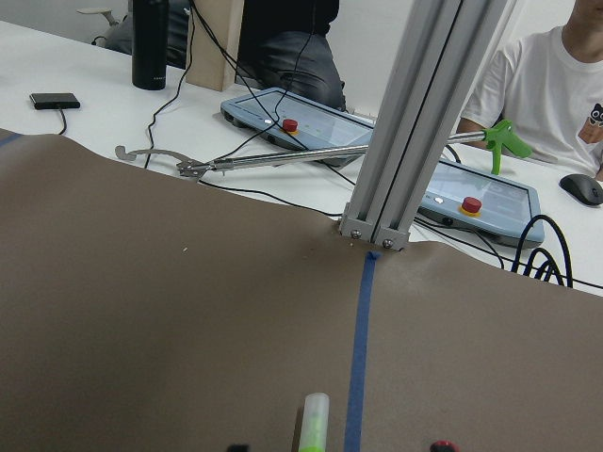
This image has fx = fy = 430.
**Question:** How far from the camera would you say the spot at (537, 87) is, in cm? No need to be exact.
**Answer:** Depth: 126 cm.

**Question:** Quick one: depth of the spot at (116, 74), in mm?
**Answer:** I'd say 997 mm.

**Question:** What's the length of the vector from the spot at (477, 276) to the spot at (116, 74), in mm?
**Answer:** Close to 912 mm.

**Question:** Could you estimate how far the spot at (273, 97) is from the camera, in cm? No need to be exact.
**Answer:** The camera is 99 cm from the spot at (273, 97).

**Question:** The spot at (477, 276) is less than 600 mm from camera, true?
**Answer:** Yes

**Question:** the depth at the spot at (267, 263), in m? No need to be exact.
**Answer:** The camera is 0.39 m from the spot at (267, 263).

